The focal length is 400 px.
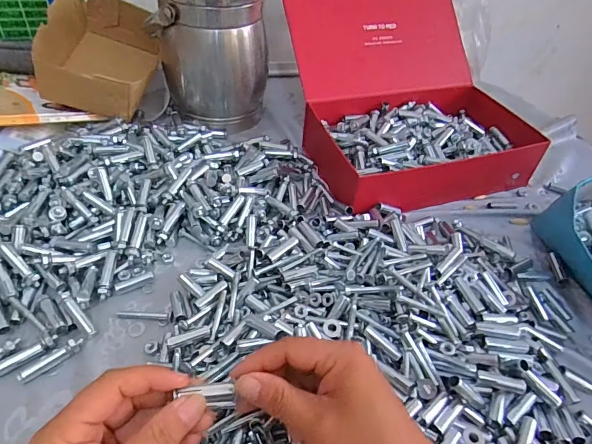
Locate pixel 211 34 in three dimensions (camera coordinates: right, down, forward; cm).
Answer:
(-11.9, -26.3, 56.8)

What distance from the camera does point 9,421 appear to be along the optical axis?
1.084 feet

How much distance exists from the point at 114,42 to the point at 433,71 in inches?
21.60

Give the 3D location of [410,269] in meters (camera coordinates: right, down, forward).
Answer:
(0.115, 0.048, 0.405)

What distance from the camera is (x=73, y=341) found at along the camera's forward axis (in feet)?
1.22

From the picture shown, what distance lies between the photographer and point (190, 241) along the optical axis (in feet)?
1.58

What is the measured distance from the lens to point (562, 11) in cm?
103.0

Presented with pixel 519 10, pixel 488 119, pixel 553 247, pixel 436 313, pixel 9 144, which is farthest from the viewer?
pixel 519 10

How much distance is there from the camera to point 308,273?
42.3cm

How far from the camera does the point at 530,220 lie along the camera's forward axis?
54.7 cm

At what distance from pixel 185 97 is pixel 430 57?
0.41 meters

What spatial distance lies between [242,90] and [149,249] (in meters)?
0.31

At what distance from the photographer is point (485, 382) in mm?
356

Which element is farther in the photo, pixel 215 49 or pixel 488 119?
pixel 488 119

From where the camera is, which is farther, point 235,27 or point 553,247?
point 235,27

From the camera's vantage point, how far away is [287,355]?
276 millimetres

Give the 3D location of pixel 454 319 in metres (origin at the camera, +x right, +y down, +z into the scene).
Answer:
(0.154, 0.095, 0.390)

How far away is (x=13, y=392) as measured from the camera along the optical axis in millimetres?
346

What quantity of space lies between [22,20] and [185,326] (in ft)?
1.99

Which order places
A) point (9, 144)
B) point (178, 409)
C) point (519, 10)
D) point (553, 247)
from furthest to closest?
1. point (519, 10)
2. point (9, 144)
3. point (553, 247)
4. point (178, 409)

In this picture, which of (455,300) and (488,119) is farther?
(488,119)

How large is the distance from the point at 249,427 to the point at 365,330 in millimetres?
132

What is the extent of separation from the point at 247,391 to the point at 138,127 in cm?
45.9
